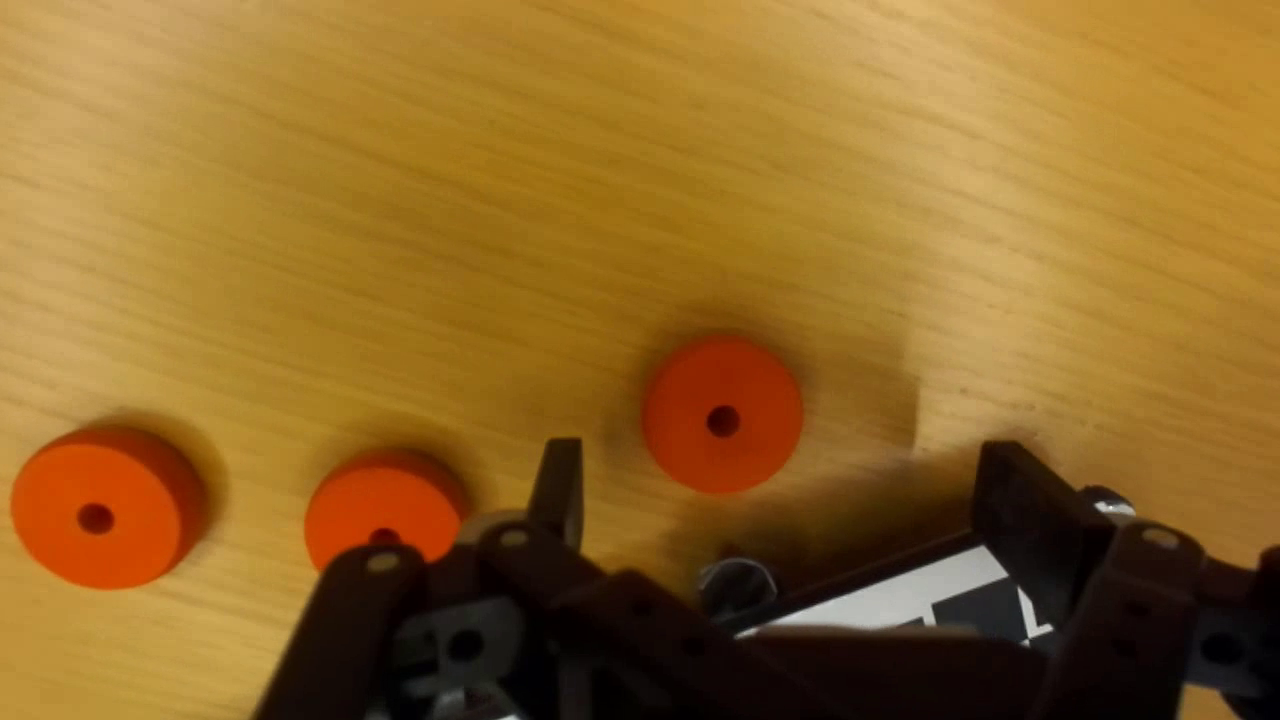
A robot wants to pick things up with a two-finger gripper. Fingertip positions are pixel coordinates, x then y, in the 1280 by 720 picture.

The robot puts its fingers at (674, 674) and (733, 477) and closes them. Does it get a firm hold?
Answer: No

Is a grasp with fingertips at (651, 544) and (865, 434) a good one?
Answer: No

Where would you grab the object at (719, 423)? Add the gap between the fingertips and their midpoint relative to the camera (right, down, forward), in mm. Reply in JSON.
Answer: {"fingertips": [[605, 459], [832, 353]], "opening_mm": 58, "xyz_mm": [17, 10, 169]}

